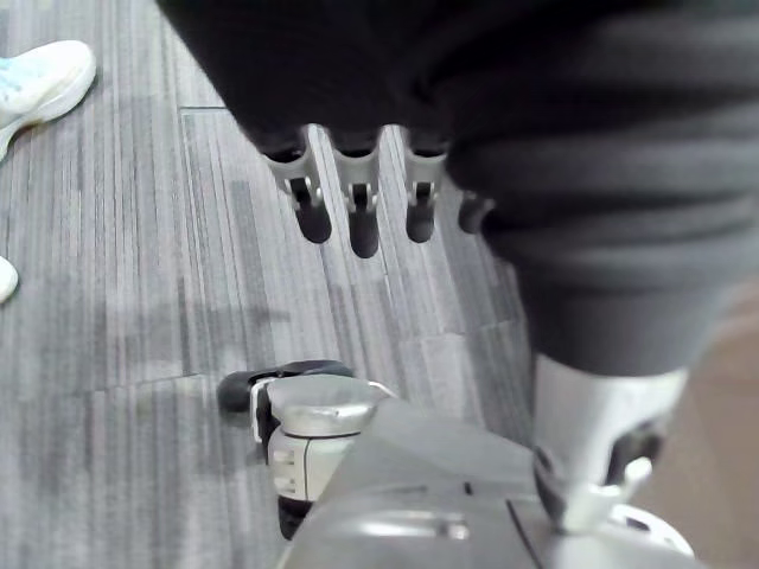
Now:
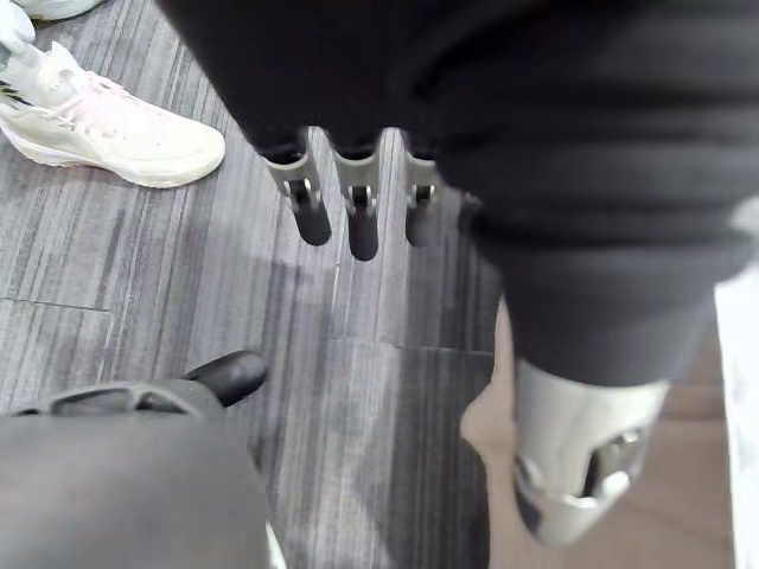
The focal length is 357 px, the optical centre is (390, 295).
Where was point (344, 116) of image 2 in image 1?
on the gripper
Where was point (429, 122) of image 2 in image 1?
on the gripper
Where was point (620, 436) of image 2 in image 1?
on the gripper
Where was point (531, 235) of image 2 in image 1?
on the gripper
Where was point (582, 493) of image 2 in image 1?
on the gripper
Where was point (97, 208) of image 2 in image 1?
[155, 281]
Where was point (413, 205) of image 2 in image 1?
on the gripper
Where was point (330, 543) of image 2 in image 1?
hidden
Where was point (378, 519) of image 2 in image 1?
hidden
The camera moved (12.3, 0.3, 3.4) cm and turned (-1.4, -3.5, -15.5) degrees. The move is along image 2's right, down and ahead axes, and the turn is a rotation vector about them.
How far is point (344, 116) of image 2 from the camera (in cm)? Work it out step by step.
Same point in image 1: it moves with the camera, so can't triangulate
Depth ≈ 7.9 cm
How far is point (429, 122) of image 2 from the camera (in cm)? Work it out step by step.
Same point in image 1: it moves with the camera, so can't triangulate
Depth ≈ 6.1 cm
